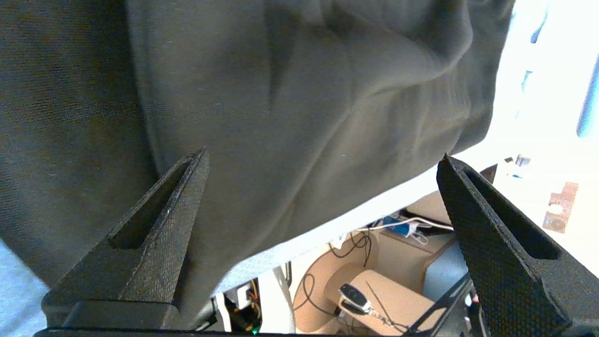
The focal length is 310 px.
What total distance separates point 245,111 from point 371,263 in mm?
1420

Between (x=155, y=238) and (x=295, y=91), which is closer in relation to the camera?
(x=155, y=238)

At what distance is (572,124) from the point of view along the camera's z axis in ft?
4.144

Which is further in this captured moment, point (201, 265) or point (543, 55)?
point (543, 55)

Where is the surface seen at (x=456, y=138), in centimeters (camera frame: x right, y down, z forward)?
(21.5, -4.5, 42.3)

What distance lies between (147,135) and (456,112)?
1.200 feet

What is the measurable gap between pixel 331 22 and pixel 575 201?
1.528 meters

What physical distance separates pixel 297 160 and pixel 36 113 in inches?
4.46

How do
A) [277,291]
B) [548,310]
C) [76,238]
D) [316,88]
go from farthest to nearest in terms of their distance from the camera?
[277,291], [316,88], [76,238], [548,310]

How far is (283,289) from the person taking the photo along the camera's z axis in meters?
0.818

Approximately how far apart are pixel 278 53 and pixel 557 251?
139mm

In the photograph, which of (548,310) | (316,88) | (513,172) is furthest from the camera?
(513,172)

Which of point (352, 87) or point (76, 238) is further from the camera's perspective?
point (352, 87)

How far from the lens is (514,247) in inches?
3.23

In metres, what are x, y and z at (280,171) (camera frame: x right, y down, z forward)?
(-0.010, 0.000, 0.172)

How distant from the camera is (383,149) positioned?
27.2 cm

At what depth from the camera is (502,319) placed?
0.281 ft

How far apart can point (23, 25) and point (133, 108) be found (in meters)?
0.042

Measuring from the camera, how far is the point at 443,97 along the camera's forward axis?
35.1 cm

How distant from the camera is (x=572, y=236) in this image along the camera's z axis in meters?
1.247

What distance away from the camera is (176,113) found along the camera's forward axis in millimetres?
139

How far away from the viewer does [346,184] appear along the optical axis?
251 millimetres

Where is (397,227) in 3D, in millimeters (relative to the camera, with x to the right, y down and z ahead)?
(456, 261, 1442)
